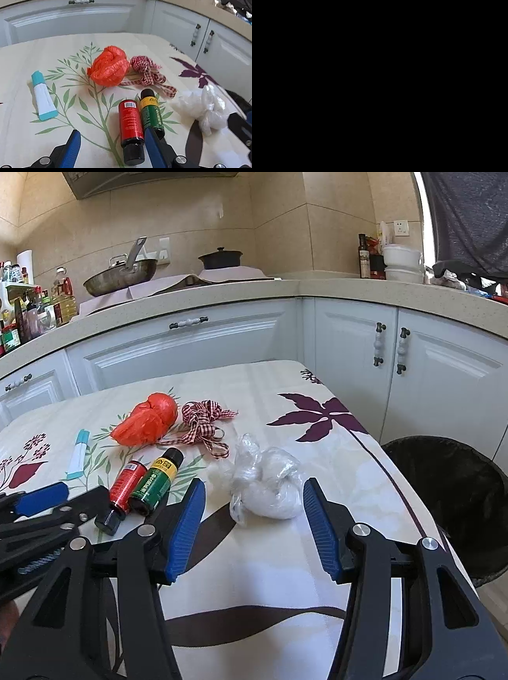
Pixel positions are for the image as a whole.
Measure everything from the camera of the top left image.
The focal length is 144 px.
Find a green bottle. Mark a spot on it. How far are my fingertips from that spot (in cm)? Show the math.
Where the fingertips would meet: pixel (112, 134), depth ≈ 13.1 cm
Green bottle: pixel (151, 114), depth ≈ 15.1 cm
Ahead = object depth - fingertip depth = 15.1 - 13.1 = 2.0 cm
Right of the fingertips ≈ 4.3 cm
Down from the fingertips ≈ -1.6 cm
Total distance = sqrt(ahead^2 + right^2 + down^2) = sqrt(2.0^2 + 4.3^2 + (-1.6)^2) = 5.0 cm
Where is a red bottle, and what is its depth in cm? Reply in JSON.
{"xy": [131, 124], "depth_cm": 14.2}
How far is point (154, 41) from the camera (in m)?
0.39
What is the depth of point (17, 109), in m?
0.16
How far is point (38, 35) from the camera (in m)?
0.52
